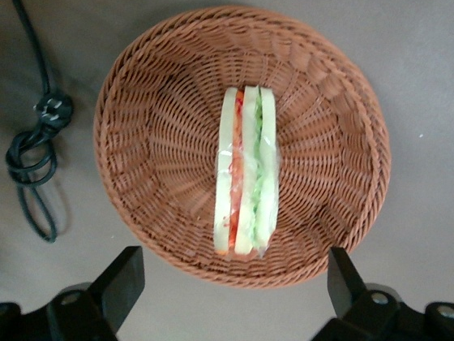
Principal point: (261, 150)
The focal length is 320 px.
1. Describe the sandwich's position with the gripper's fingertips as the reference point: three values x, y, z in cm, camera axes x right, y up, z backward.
(-0.1, 2.5, -9.8)
